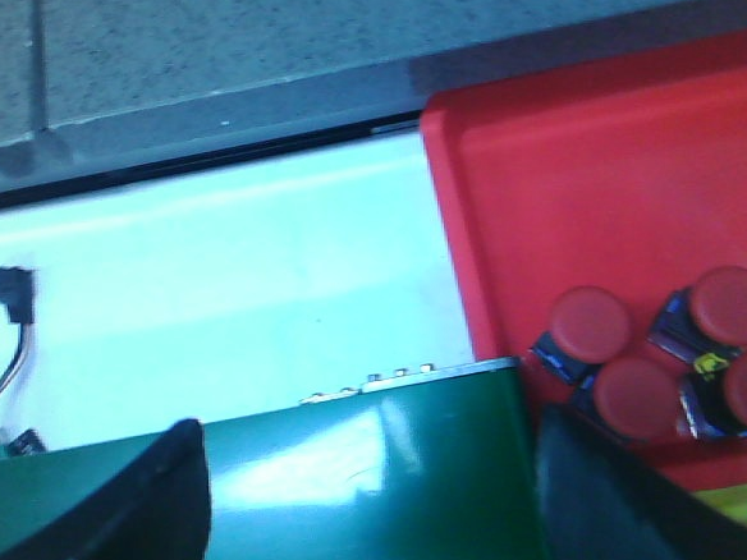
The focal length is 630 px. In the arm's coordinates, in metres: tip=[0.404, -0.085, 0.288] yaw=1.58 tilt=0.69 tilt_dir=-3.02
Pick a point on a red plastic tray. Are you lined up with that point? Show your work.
Red plastic tray: at (619, 174)
Spot straight below the gripper: (419, 486)
Gap right in the picture ≈ 0.131 m
Gap up in the picture ≈ 0.183 m
Picture right, in the arm's axes = (cos(yaw), sin(yaw)) = (cos(1.58), sin(1.58)) = (-0.009, 1.000)
Picture up, in the arm's axes = (-sin(yaw), cos(yaw)) = (-1.000, -0.009)
Move = gap right × picture right + gap up × picture up = 0.131 × (-0.009, 1.000) + 0.183 × (-1.000, -0.009) = (-0.184, 0.129) m
Target = tip + move = (0.404, -0.085) + (-0.184, 0.129) = (0.220, 0.044) m
Length of the move = √((-0.184)² + 0.129²) = 0.225 m
Lined up (within 0.02 m)? 0.225 ≥ 0.02, so no
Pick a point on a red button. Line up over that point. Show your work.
Red button: at (589, 318)
Spot straight below the gripper: (419, 486)
Gap right in the picture ≈ 0.084 m
Gap up in the picture ≈ 0.073 m
Picture right, in the arm's axes = (cos(yaw), sin(yaw)) = (cos(1.58), sin(1.58)) = (-0.009, 1.000)
Picture up, in the arm's axes = (-sin(yaw), cos(yaw)) = (-1.000, -0.009)
Move = gap right × picture right + gap up × picture up = 0.084 × (-0.009, 1.000) + 0.073 × (-1.000, -0.009) = (-0.074, 0.083) m
Target = tip + move = (0.404, -0.085) + (-0.074, 0.083) = (0.330, -0.002) m
Length of the move = √((-0.074)² + 0.083²) = 0.111 m
Lined up before the move (within 0.02 m)? 0.111 ≥ 0.02, so no
